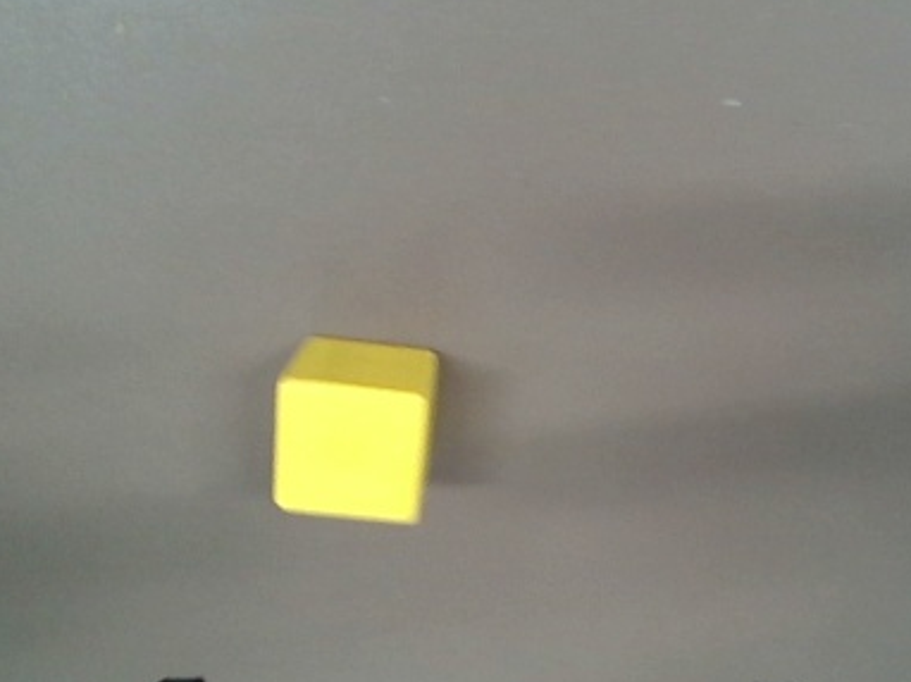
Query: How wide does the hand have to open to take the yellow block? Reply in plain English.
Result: The yellow block is approximately 5.1 centimeters in width.
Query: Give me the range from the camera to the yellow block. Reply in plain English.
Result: Relative to the camera, the yellow block sits at a depth of 30.4 centimeters.
